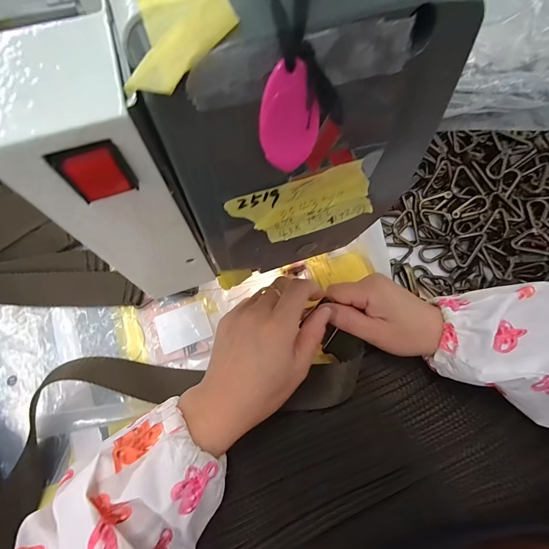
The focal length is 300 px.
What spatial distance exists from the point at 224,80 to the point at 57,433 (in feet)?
1.053

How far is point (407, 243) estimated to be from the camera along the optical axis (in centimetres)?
33.1

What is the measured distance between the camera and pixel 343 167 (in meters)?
0.125

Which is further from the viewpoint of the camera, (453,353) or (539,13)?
(539,13)

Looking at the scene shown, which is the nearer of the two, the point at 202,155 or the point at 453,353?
the point at 202,155

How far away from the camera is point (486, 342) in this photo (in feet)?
0.731

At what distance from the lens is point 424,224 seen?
33.3 centimetres

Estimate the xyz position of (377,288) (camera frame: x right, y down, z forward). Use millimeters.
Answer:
(82, 11, 242)

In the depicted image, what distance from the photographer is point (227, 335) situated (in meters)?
0.226

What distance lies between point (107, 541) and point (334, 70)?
0.761ft

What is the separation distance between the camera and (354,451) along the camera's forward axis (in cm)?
24.9

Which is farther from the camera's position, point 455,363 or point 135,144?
point 455,363

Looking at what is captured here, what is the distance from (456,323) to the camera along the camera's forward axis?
0.235 metres

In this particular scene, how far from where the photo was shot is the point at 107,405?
0.288 m

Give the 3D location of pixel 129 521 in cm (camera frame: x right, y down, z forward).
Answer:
(-8.2, 14.0, 17.3)

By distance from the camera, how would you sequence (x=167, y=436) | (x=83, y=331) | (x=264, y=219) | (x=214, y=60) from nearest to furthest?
(x=214, y=60), (x=264, y=219), (x=167, y=436), (x=83, y=331)

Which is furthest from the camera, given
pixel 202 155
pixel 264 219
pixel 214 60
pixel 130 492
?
pixel 130 492

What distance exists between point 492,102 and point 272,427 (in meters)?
0.338

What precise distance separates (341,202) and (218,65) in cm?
8.2

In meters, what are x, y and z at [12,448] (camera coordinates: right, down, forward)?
(-0.230, 0.152, 0.267)

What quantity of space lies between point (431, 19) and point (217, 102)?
69mm

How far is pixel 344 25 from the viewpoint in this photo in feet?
0.278
